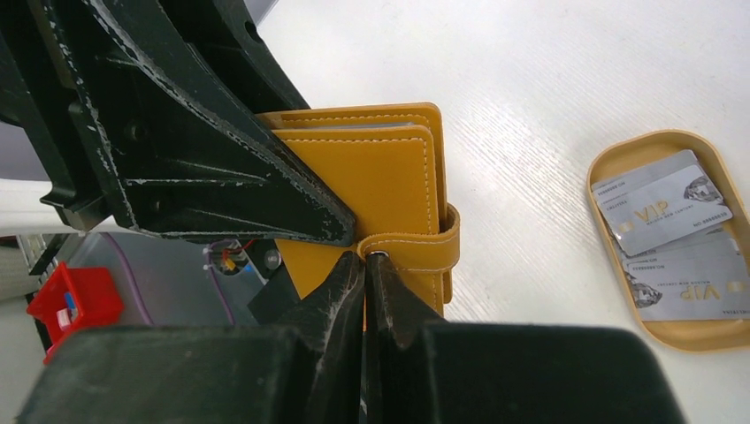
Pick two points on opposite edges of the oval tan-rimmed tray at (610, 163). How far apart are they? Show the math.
True span ≈ 19.2 cm
Opposite edges: (641, 136), (721, 349)
Apparent span = sqrt((721 - 641)^2 + (349 - 136)^2) = 228 px
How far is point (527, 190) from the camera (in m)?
0.418
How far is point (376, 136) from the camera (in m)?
0.120
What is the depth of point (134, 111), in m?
0.118
